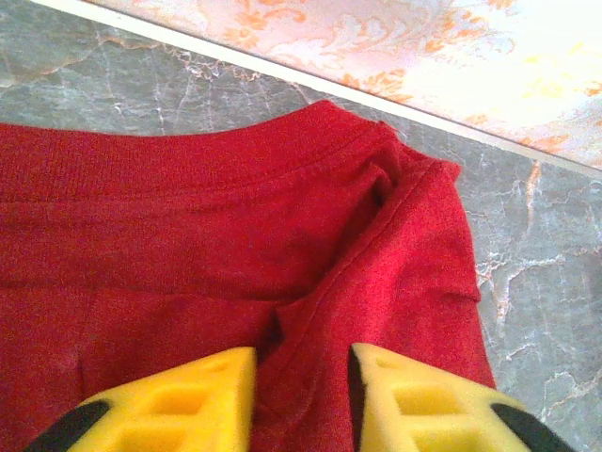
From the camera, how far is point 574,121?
0.694 ft

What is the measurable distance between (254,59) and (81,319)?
10.2cm

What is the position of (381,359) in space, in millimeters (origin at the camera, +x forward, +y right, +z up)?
(81, 19, -29)

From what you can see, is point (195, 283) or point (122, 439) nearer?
point (122, 439)

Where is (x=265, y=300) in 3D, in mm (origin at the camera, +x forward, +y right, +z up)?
(116, -10, -23)

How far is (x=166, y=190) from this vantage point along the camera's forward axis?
106mm

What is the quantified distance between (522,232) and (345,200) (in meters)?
0.124

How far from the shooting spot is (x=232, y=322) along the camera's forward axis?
0.110 metres

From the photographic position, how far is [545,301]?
19.8cm

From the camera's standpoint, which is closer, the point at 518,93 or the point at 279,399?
the point at 279,399

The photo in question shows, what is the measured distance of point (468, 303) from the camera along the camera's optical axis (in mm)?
142

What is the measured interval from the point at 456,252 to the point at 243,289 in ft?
0.262

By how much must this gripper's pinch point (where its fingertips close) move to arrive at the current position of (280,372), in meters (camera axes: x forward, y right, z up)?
(0.007, -0.005, -0.005)

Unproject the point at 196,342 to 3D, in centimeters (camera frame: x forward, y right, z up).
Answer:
(10.3, -2.8, -3.2)

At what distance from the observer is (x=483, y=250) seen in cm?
18.0

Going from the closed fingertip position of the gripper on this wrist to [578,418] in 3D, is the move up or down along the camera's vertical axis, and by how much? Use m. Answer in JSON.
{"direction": "down", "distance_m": 0.067}

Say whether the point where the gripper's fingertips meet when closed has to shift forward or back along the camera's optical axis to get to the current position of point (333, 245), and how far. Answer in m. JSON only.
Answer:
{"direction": "forward", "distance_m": 0.036}

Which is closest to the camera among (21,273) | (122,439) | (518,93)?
(122,439)

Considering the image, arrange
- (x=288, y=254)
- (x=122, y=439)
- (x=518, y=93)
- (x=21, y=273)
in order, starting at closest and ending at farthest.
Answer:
(x=122, y=439) < (x=21, y=273) < (x=288, y=254) < (x=518, y=93)

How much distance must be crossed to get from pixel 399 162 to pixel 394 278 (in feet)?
0.144

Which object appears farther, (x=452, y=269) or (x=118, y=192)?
(x=452, y=269)

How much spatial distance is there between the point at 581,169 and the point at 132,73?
0.889ft

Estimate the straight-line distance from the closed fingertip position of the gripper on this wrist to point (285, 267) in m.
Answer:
0.035

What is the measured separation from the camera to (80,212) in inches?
3.79

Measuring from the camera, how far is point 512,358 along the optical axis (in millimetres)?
178

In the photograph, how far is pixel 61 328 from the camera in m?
0.090

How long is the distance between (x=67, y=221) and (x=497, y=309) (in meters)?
0.182
